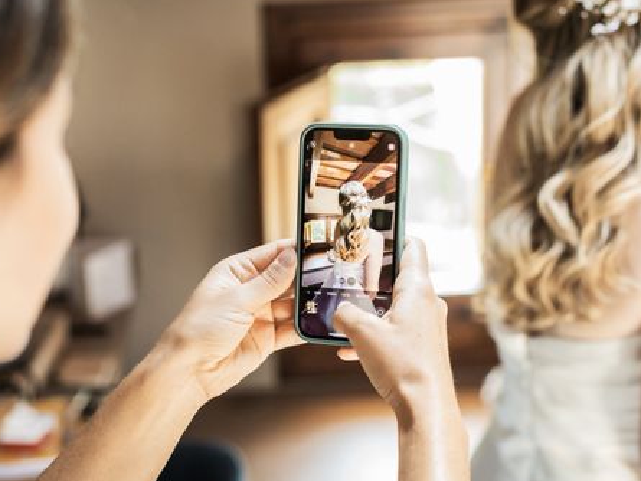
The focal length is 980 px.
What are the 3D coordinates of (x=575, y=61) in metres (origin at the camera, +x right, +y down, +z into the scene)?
(0.34, -0.24, 1.30)

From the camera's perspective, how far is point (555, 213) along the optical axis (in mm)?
1342

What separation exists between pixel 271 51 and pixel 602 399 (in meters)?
1.58

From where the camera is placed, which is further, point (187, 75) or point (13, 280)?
point (187, 75)

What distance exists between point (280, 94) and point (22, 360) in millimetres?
881

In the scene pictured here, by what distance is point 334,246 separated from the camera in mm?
907

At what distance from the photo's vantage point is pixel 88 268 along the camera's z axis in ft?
8.32

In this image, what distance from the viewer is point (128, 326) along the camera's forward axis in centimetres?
284

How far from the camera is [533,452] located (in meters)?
1.54

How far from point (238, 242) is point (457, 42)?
2.73 feet

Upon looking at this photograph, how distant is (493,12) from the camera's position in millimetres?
2661

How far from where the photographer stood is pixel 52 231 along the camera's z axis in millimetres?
594

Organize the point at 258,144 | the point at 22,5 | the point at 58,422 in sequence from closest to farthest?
the point at 22,5
the point at 58,422
the point at 258,144

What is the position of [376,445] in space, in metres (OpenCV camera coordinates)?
(0.15, 0.54, 2.54)

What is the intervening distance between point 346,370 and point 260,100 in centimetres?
85

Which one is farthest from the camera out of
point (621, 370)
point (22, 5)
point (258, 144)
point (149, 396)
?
point (258, 144)

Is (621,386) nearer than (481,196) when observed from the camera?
Yes

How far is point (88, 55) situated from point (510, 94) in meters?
1.16

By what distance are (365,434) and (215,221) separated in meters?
0.73

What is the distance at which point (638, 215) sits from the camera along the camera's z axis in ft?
4.15

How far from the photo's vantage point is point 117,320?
2.76 m

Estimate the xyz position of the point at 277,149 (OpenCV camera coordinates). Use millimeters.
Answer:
(-107, -227, 2439)

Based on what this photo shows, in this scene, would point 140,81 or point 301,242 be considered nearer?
point 301,242
